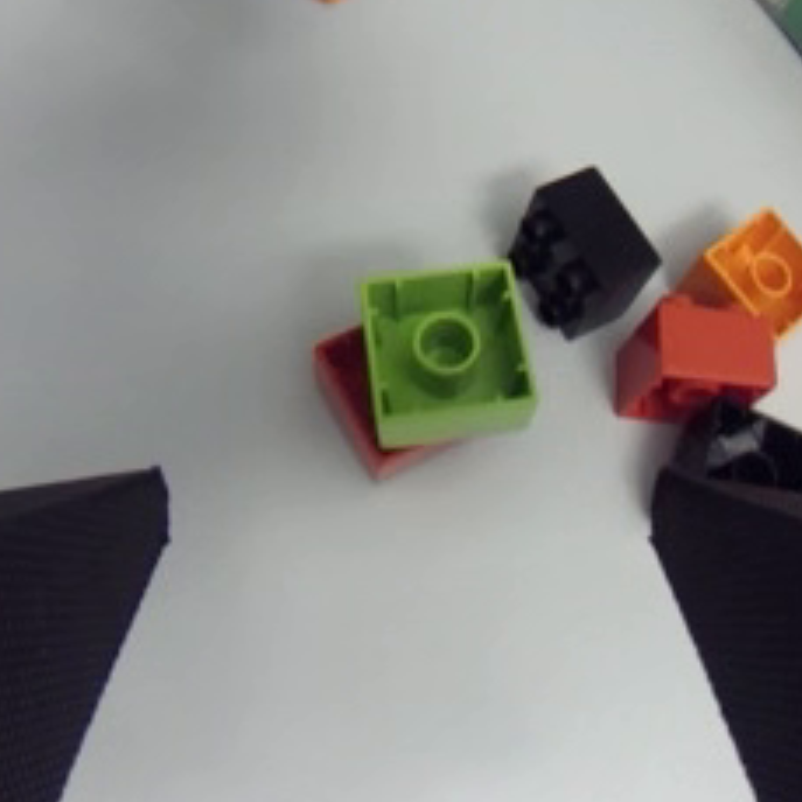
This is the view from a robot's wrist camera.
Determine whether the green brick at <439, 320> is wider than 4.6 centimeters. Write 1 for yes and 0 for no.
0

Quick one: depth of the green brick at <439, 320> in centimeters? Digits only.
16.1

